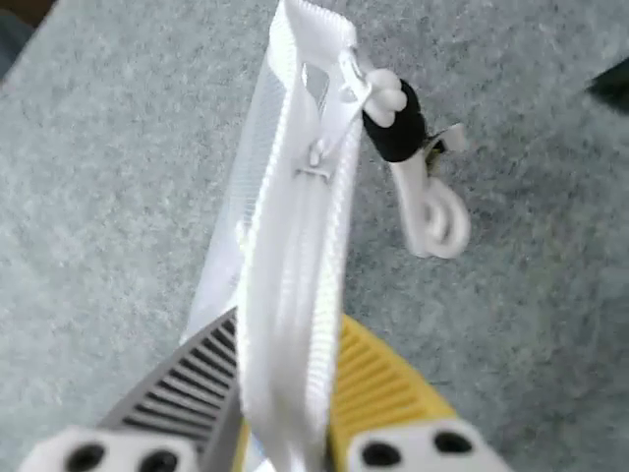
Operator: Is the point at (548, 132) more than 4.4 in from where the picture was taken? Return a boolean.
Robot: True
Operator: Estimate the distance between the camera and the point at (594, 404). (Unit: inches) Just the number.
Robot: 8.4
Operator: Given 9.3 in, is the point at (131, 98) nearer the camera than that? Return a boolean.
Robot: False
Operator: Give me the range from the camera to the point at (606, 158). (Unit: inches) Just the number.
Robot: 8.8
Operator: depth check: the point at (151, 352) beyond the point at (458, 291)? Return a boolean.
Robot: True
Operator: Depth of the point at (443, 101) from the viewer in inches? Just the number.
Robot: 10.0
